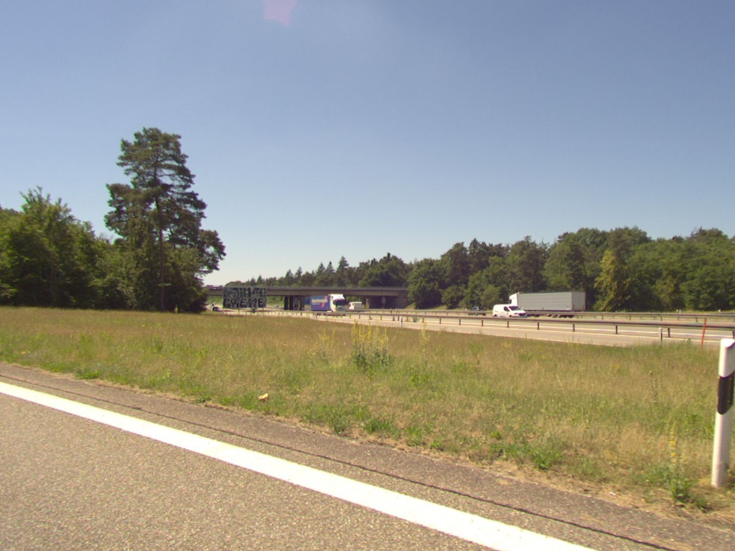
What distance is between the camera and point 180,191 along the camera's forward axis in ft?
191

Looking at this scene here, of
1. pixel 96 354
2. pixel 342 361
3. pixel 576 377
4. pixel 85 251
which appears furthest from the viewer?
pixel 85 251

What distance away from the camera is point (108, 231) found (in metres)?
61.0

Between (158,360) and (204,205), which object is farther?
(204,205)

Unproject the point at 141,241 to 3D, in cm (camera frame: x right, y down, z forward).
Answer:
(-2157, -317, 5742)

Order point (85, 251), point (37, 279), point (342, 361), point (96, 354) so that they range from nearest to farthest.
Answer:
point (342, 361) → point (96, 354) → point (37, 279) → point (85, 251)

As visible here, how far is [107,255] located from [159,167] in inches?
459

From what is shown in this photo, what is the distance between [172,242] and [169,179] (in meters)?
15.0

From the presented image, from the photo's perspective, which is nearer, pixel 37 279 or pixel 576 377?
pixel 576 377

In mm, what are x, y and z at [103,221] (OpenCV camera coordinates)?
(-26859, -5367, 61694)

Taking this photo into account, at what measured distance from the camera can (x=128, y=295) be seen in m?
56.3

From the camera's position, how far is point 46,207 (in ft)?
172

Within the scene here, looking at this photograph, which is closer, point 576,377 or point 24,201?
point 576,377

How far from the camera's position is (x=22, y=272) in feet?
165

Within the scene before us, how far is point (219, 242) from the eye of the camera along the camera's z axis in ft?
233

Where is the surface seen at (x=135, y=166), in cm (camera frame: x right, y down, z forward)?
(-2104, -968, 5463)

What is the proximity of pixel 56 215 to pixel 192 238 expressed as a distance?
20576 millimetres

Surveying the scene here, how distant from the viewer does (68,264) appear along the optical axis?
191 feet

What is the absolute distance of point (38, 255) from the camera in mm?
50632

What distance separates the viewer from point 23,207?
5277 cm

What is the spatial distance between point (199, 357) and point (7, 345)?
20.7ft

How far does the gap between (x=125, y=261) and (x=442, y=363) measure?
51.8 m

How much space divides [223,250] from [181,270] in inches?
482
